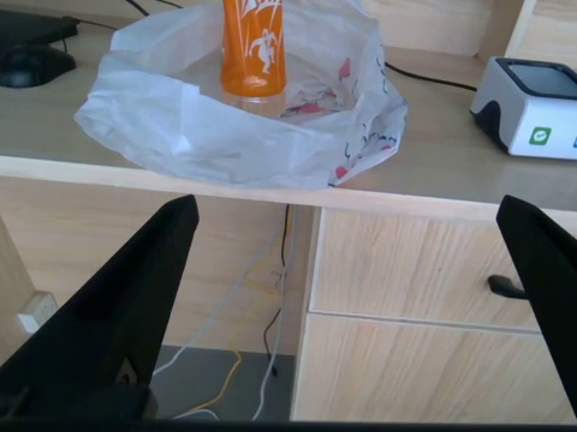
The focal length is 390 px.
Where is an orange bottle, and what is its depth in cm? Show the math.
Position in the image: (254, 76)
Edges: (224, 48), (284, 48)
Apparent span = 284 - 224 = 60 px
Actual span: about 5.9 cm
Distance = focal length * actual span / apparent span = 390 * 5.9 / 60 = 38.4 cm
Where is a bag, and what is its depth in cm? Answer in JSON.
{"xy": [155, 115], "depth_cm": 20.0}
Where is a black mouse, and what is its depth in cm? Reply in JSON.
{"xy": [29, 65], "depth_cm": 40.2}
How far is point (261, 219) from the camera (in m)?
0.86
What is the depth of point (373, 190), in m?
0.32
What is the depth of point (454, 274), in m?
0.37
